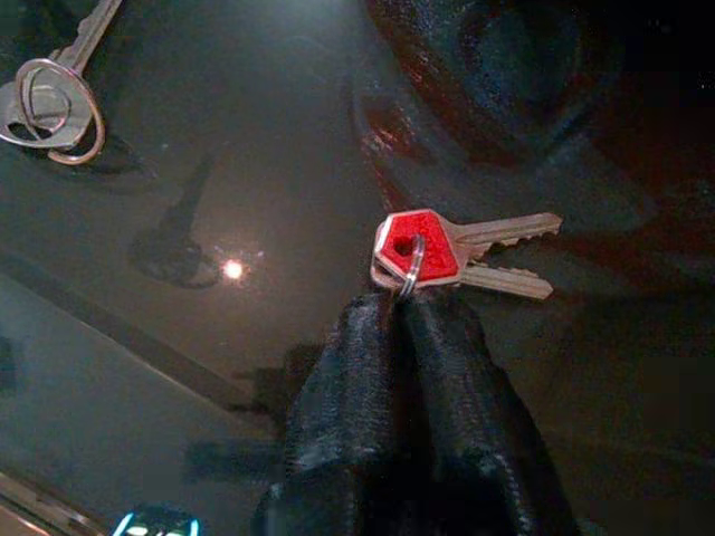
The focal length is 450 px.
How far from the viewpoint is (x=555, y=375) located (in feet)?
0.38

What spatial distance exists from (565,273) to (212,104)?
106 millimetres

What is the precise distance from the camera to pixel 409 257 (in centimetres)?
10.0

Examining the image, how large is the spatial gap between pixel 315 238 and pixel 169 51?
66 mm

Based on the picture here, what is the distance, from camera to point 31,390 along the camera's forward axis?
0.11 metres

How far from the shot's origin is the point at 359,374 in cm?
6.6

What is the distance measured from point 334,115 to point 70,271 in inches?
3.18

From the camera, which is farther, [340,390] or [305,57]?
[305,57]

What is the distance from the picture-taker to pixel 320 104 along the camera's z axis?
0.410 ft

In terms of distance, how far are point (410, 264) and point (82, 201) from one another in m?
0.09

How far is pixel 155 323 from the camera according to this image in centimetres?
11.4

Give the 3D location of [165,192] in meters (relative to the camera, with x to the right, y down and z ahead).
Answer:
(-0.051, -0.019, 0.118)

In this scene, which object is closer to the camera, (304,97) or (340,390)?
(340,390)

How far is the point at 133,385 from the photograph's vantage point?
0.366ft

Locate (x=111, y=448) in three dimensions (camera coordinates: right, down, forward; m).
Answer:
(-0.061, 0.045, 0.109)

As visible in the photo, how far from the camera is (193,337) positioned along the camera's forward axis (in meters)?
0.11

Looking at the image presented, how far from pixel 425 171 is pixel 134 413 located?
0.10 m

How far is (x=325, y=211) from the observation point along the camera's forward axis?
0.12 metres

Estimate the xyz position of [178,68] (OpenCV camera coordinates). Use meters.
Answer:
(-0.050, -0.054, 0.122)

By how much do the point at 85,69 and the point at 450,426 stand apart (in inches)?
4.90
